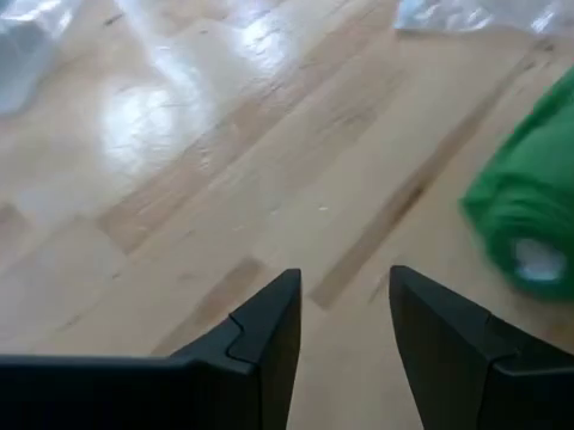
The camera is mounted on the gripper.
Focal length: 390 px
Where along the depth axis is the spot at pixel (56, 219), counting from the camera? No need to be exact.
20 cm

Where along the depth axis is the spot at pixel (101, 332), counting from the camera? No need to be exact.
16 cm

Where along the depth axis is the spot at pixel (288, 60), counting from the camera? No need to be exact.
24 cm

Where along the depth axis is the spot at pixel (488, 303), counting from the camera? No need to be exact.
14 cm

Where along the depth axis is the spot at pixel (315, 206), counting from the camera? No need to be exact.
17 cm

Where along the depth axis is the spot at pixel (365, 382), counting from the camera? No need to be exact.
13 cm

